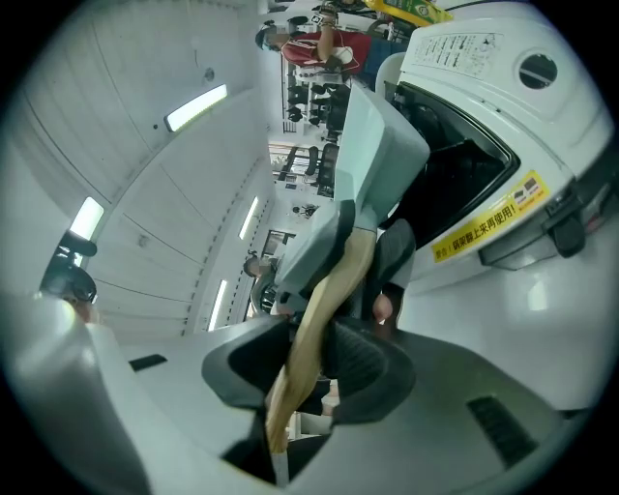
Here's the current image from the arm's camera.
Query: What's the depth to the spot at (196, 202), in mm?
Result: 1941 mm
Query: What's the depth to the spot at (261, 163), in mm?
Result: 3553 mm
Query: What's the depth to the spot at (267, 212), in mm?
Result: 4597 mm
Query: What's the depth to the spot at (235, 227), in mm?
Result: 3050 mm
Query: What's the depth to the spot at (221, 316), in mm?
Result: 3201 mm
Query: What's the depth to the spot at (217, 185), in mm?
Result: 2320 mm
